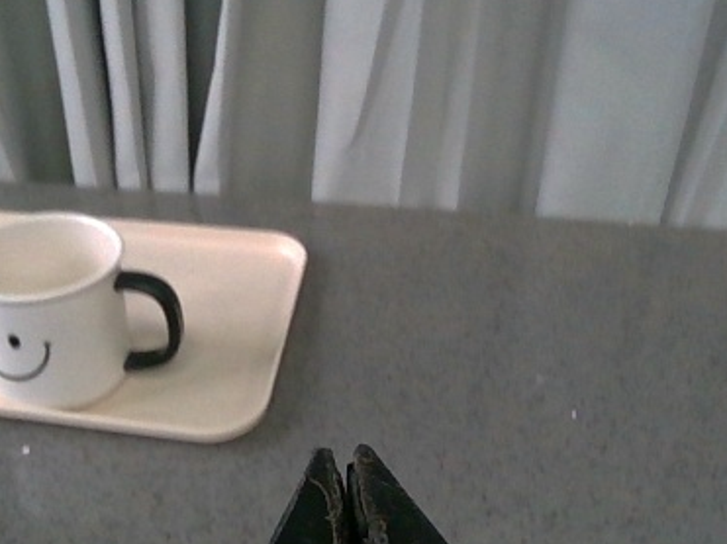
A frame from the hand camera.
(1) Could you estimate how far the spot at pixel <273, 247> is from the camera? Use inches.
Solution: 23.8 in
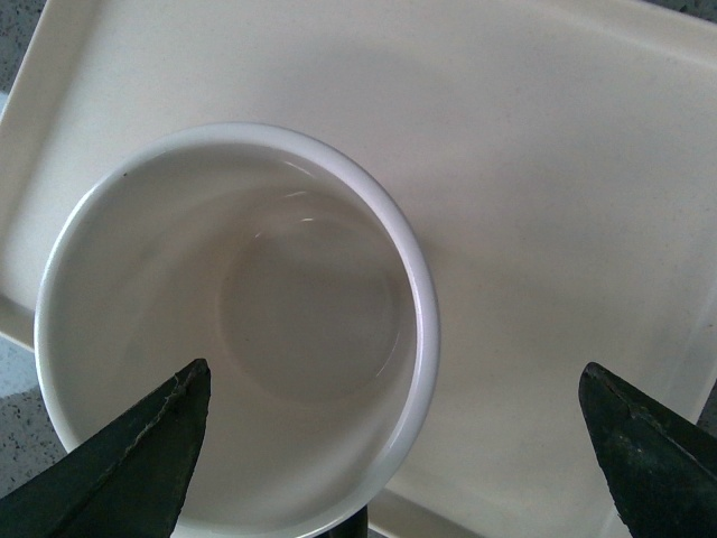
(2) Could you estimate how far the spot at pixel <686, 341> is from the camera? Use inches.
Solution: 6.5 in
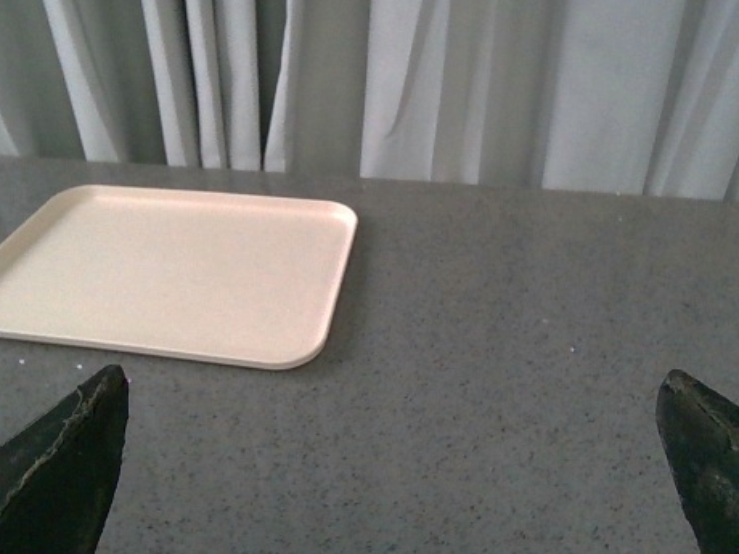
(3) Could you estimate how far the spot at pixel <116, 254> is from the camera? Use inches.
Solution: 21.9 in
